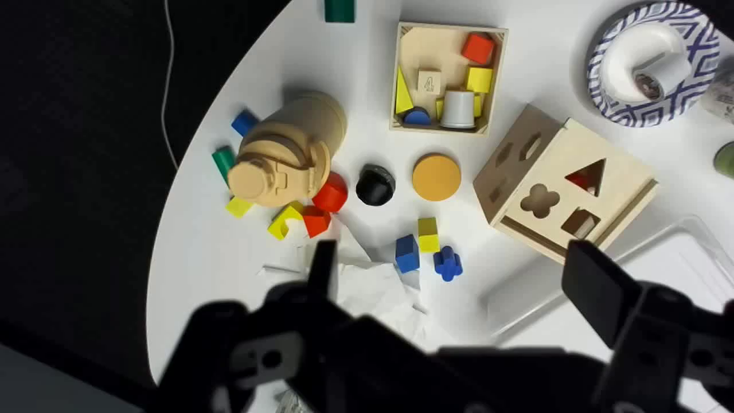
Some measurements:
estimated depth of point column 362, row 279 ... 0.643 meters
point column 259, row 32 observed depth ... 1.315 meters
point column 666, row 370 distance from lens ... 0.081 meters
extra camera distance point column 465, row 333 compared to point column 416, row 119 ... 0.181 meters
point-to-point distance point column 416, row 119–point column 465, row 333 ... 0.407 meters
